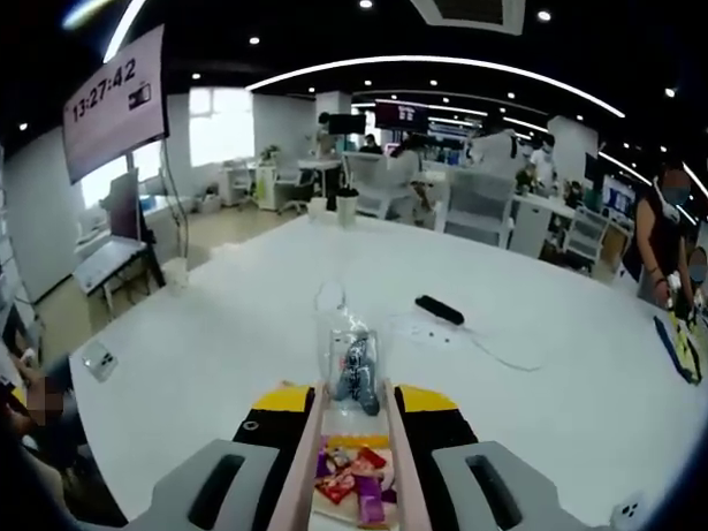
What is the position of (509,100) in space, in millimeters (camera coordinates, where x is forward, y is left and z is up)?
(3562, -3339, 3613)

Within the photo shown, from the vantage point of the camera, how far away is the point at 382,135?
14.722ft

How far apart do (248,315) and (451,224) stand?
4.755 feet

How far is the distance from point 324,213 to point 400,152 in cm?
114.3

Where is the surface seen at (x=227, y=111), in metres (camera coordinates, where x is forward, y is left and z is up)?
(3.909, 2.686, 3.312)

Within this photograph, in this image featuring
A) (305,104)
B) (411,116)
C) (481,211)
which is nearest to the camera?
(481,211)

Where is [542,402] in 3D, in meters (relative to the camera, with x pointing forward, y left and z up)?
(0.272, -0.324, -0.231)

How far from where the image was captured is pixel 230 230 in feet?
10.084

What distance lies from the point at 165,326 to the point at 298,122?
6.466 metres

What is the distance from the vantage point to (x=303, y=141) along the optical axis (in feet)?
18.937

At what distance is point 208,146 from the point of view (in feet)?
12.799

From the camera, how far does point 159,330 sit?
1.325ft

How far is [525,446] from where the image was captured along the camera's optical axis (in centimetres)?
21.3

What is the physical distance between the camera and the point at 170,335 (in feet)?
1.303

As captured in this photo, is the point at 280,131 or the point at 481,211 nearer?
the point at 481,211

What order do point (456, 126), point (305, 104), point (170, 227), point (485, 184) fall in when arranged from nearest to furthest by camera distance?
1. point (485, 184)
2. point (170, 227)
3. point (456, 126)
4. point (305, 104)

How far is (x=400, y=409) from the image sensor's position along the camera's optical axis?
8.4 cm

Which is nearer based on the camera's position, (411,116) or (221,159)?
(411,116)

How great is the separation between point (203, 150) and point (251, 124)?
1.308 metres

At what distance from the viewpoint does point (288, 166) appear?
11.668 feet

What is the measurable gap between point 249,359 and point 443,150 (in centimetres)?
611.4

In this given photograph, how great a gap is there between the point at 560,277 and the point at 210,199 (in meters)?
4.877

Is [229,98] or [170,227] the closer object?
[170,227]
